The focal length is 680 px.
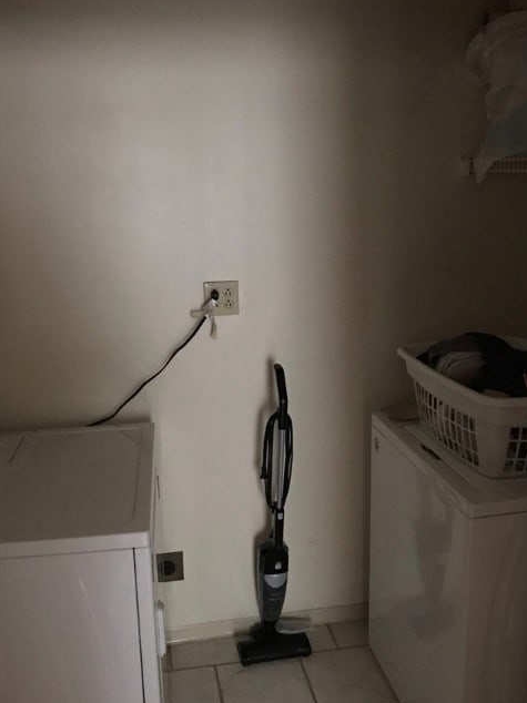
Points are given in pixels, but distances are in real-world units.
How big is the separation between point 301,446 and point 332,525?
28 centimetres

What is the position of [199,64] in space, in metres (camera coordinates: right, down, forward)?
(-0.17, -0.74, 1.77)

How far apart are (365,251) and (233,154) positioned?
0.46 metres

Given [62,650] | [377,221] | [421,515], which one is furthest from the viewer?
[377,221]

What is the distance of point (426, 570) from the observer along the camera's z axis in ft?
5.37

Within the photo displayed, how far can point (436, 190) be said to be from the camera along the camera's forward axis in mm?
1961

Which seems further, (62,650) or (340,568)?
(340,568)

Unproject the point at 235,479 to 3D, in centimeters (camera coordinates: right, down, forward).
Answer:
(-8, 38, 204)

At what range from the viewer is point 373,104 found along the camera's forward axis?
188cm

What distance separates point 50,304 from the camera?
6.00 feet

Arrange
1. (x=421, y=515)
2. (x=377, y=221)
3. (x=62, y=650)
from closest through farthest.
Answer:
(x=62, y=650), (x=421, y=515), (x=377, y=221)

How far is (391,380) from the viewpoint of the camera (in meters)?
2.07

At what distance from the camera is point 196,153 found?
5.95 feet

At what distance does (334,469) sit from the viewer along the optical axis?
2101mm

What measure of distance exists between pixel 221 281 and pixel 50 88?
2.14 feet

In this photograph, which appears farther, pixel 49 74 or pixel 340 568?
pixel 340 568

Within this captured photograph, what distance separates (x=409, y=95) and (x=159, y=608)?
4.79ft

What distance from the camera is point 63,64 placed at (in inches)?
67.2

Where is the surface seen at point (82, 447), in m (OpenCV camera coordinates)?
(-0.46, 0.24, 1.72)

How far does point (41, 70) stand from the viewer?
170cm

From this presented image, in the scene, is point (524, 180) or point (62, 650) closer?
point (62, 650)

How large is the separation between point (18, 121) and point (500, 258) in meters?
1.39

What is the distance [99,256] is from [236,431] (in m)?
0.64
